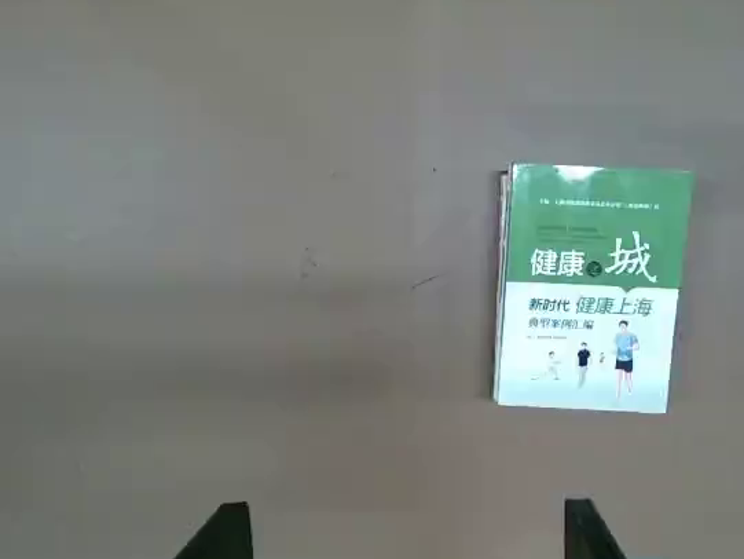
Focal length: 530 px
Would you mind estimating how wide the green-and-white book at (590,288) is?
~7.1 inches
